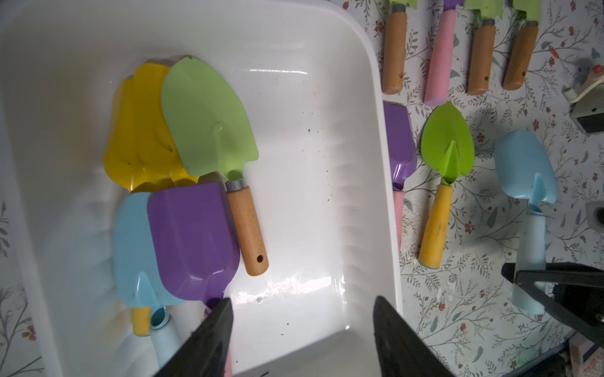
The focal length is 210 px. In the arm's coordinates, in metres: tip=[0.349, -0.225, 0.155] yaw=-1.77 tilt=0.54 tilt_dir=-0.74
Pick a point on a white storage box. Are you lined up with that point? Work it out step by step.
White storage box: pixel (310, 163)
Going straight down, the gripper lands at: (266, 242)
Error right in the picture: about 0.051 m
Error up in the picture: about 0.075 m
Picture right, in the arm's axes = (cos(yaw), sin(yaw)) = (cos(-1.77), sin(-1.77)) = (-0.198, -0.980)
Picture up, in the arm's axes = (-sin(yaw), cos(yaw)) = (0.980, -0.198)
Move = error right * picture right + error up * picture up = 0.051 * (-0.198, -0.980) + 0.075 * (0.980, -0.198) = (0.063, -0.065) m
Target = tip + move = (0.349, -0.225) + (0.063, -0.065) = (0.412, -0.290) m
Length of the move = sqrt(0.063^2 + (-0.065)^2) = 0.091 m
Lined up (within 0.02 m)? 0.091 >= 0.02, so no
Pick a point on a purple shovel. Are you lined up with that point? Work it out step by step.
Purple shovel: pixel (192, 241)
Going straight down, the gripper lands at: (266, 242)
Error right in the picture: about -0.061 m
Error up in the picture: about 0.011 m
Picture right, in the arm's axes = (cos(yaw), sin(yaw)) = (cos(-1.77), sin(-1.77)) = (-0.198, -0.980)
Picture up, in the arm's axes = (-sin(yaw), cos(yaw)) = (0.980, -0.198)
Move = error right * picture right + error up * picture up = -0.061 * (-0.198, -0.980) + 0.011 * (0.980, -0.198) = (0.023, 0.058) m
Target = tip + move = (0.349, -0.225) + (0.023, 0.058) = (0.372, -0.167) m
Length of the move = sqrt(0.023^2 + 0.058^2) = 0.062 m
Lined up (within 0.02 m)? 0.062 >= 0.02, so no
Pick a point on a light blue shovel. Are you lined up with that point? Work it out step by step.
Light blue shovel: pixel (522, 166)
Going straight down, the gripper lands at: (266, 242)
Error right in the picture: about 0.289 m
Error up in the picture: about 0.071 m
Picture right, in the arm's axes = (cos(yaw), sin(yaw)) = (cos(-1.77), sin(-1.77)) = (-0.198, -0.980)
Picture up, in the arm's axes = (-sin(yaw), cos(yaw)) = (0.980, -0.198)
Move = error right * picture right + error up * picture up = 0.289 * (-0.198, -0.980) + 0.071 * (0.980, -0.198) = (0.012, -0.297) m
Target = tip + move = (0.349, -0.225) + (0.012, -0.297) = (0.361, -0.522) m
Length of the move = sqrt(0.012^2 + (-0.297)^2) = 0.297 m
Lined up (within 0.02 m)? 0.297 >= 0.02, so no
